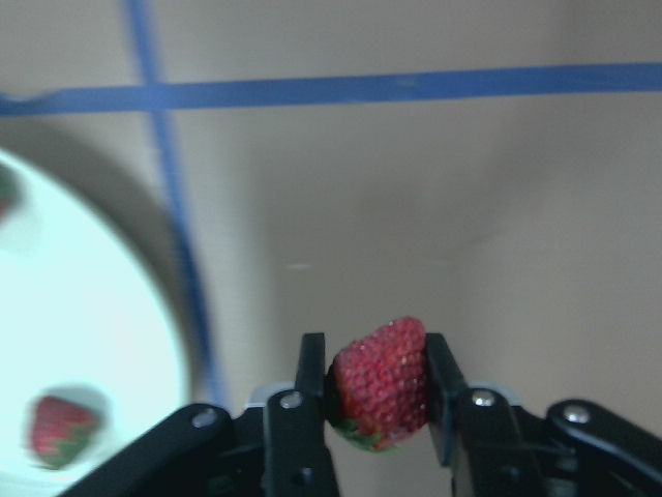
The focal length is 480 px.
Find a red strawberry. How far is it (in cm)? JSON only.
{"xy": [375, 380], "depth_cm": 13.7}
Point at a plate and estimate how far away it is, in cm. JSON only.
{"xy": [90, 335], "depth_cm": 22.4}
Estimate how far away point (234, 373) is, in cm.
23.5
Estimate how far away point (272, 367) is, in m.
0.232
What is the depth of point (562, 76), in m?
0.176
